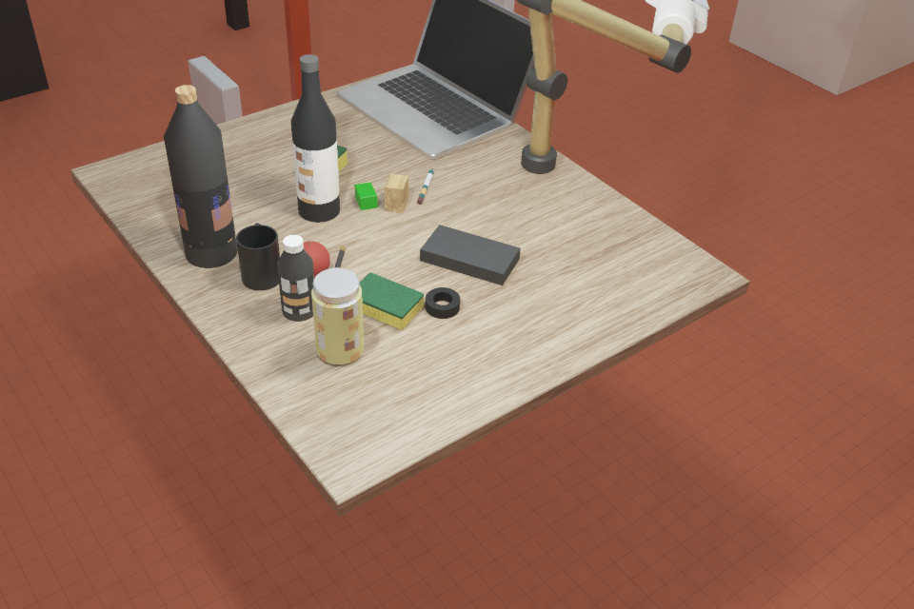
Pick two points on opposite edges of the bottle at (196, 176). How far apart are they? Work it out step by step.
Real span ≈ 8.6 cm
Edge pixels: (171, 181), (226, 171)
Apparent span = √((226 − 171)² + (181 − 171)²) = 56 px
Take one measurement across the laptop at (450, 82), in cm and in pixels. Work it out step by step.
Real span ≈ 35.3 cm
Edge pixels: (396, 135), (520, 16)
Apparent span = √((520 − 396)² + (135 − 16)²) = 172 px
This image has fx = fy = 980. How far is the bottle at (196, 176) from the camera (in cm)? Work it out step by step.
Depth = focal length × real span ÷ apparent span = 980 × 8.6 ÷ 56 = 150.5 cm
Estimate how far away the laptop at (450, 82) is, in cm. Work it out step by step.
Depth = focal length × real span ÷ apparent span = 980 × 35.3 ÷ 172 = 201.1 cm
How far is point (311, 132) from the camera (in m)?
1.641
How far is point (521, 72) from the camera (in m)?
2.003
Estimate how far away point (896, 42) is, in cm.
401.2
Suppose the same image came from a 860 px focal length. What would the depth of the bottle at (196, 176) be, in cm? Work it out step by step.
Depth = focal length × real span ÷ apparent span = 860 × 8.6 ÷ 56 = 132.1 cm
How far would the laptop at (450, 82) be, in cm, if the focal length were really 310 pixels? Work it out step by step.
Depth = focal length × real span ÷ apparent span = 310 × 35.3 ÷ 172 = 63.6 cm
